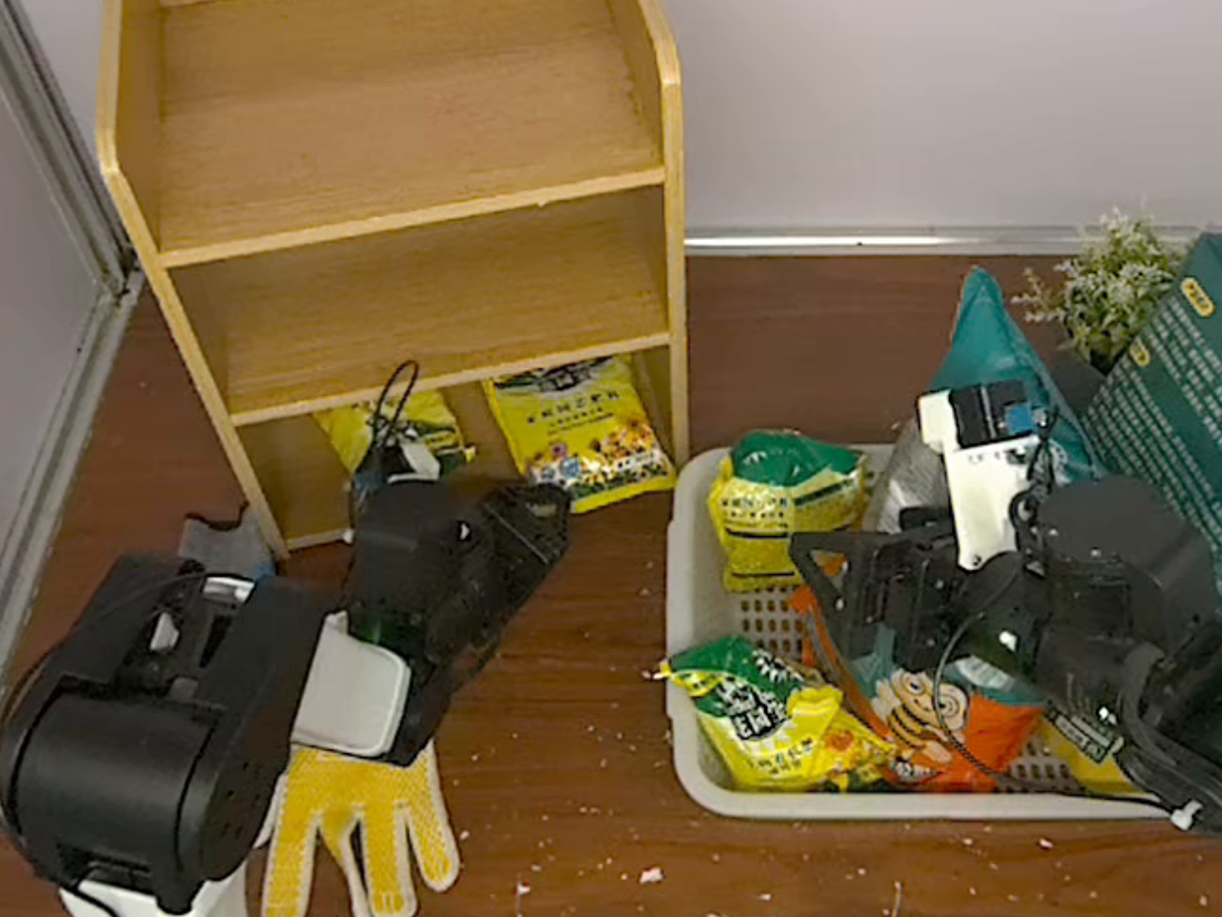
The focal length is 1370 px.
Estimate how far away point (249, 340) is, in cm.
95.3
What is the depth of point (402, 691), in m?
0.75
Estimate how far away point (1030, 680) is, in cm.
65.6
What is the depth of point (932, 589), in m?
0.68
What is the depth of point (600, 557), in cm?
103.3
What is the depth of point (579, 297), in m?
0.98
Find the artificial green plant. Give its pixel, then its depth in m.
(1102, 297), 0.968 m
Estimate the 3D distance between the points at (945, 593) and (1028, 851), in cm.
30.2
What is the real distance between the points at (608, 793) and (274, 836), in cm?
22.0
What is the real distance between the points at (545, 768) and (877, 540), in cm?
37.1
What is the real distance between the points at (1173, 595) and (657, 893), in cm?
44.4
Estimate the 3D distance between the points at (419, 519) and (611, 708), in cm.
22.5
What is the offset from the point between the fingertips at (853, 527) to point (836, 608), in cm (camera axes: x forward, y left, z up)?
-6.8, 1.7, -3.4
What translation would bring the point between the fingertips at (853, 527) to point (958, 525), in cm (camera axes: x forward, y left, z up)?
-9.2, -4.1, 1.2
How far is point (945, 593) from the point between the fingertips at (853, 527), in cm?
10.3
